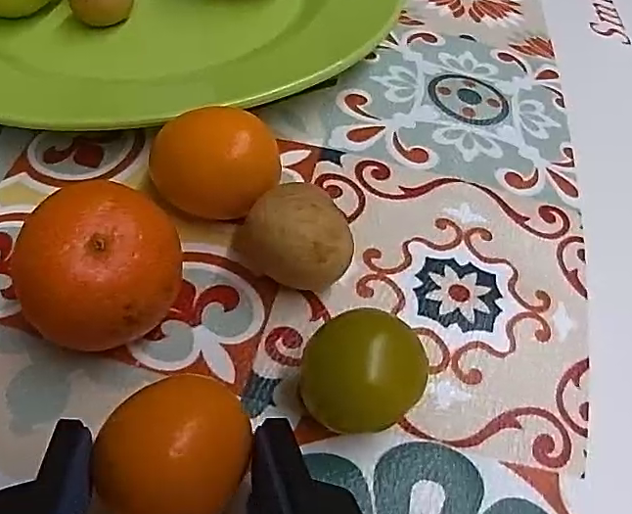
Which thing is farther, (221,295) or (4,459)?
(221,295)

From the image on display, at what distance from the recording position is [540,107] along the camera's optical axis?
0.226 m

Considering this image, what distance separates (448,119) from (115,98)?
117 millimetres

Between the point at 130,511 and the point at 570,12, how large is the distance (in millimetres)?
306

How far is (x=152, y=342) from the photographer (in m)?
0.150

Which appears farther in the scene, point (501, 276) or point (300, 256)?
point (501, 276)

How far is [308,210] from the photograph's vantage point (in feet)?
0.489

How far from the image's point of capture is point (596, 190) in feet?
0.659

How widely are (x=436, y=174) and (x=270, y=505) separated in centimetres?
12.9

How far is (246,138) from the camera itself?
0.520 ft

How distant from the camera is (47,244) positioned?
4.98 inches

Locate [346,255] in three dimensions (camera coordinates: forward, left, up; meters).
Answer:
(0.152, -0.008, 0.000)

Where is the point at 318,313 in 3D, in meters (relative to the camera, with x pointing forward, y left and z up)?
(0.160, -0.001, -0.015)

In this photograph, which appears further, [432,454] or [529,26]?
[529,26]

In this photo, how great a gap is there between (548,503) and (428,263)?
0.075m

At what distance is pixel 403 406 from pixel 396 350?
0.041 feet

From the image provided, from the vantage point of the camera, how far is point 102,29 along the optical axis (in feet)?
0.752

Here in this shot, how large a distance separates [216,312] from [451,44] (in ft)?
0.537

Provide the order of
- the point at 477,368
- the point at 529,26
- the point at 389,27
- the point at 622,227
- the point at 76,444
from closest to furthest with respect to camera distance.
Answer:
the point at 76,444 → the point at 477,368 → the point at 622,227 → the point at 389,27 → the point at 529,26

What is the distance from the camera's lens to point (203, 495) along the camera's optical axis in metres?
0.106

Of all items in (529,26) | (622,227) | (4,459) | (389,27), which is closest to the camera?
(4,459)

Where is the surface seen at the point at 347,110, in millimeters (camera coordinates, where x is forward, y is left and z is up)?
(212, -13, 52)

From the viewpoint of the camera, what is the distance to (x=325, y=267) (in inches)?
5.88
